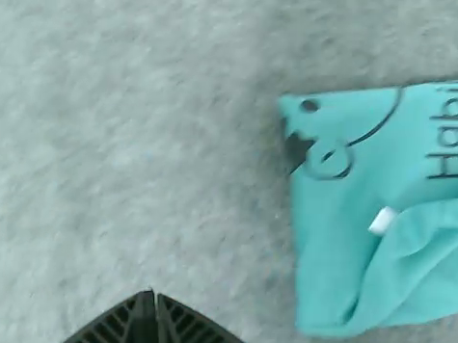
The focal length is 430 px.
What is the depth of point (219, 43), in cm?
28.2
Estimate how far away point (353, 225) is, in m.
0.243
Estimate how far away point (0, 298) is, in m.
0.288
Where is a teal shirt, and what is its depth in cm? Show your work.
Location: (390, 211)
Opposite edges: (384, 88), (403, 323)
Size in pixels = √((403 − 384)² + (323 − 88)²) = 236 px
True size ≈ 13.4 cm
Distance = focal length × true size ÷ size in pixels = 430 × 13.4 ÷ 236 = 24.4 cm
